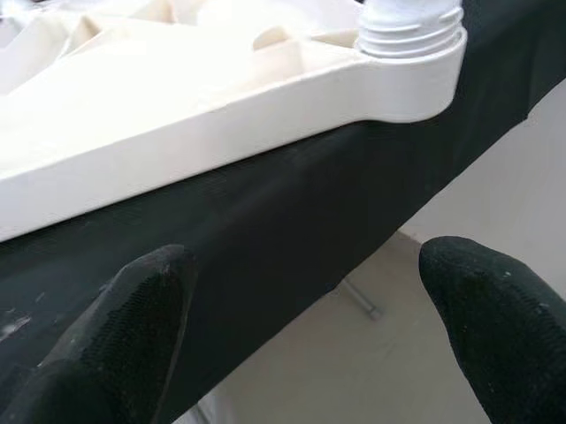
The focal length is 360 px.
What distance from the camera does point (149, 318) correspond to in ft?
0.238

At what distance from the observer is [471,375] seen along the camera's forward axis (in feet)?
0.258

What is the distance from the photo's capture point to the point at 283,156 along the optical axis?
0.759 ft

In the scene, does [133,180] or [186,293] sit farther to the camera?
[133,180]

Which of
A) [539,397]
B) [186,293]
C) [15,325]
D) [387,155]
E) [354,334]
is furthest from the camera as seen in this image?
[354,334]

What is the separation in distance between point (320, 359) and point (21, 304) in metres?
0.740

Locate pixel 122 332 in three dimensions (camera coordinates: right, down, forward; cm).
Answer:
(-2.9, 2.1, 6.4)

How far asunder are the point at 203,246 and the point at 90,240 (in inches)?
2.74

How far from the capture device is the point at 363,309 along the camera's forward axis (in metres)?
0.878

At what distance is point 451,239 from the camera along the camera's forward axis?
93 millimetres

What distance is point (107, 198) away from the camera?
21.8 cm

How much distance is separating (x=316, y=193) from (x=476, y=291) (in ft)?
0.511

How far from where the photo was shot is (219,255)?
206 millimetres

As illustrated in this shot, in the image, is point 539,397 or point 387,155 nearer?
point 539,397

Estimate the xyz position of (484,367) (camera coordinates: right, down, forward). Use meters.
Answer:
(0.041, 0.032, 0.075)

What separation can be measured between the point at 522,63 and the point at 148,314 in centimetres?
36.5

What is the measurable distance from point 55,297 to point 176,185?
0.091m

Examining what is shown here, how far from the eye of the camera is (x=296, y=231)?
232 millimetres

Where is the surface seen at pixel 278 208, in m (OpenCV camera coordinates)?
(-0.005, -0.003, 0.219)

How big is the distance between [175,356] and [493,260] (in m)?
0.076

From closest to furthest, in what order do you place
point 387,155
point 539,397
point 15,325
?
point 539,397, point 15,325, point 387,155

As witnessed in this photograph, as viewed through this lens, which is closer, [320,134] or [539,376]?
[539,376]

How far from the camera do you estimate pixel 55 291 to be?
0.190 m
